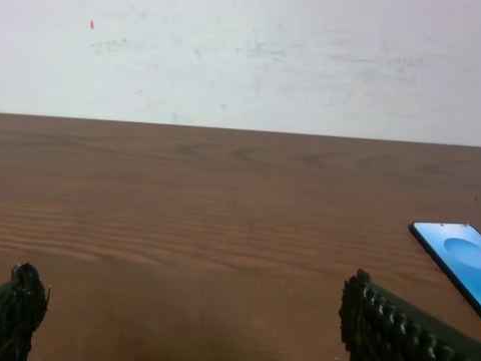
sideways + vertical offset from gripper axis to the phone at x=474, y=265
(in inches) 11.4 in to the right, then 6.0 in down
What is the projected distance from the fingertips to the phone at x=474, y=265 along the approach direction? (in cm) about 19.1 cm
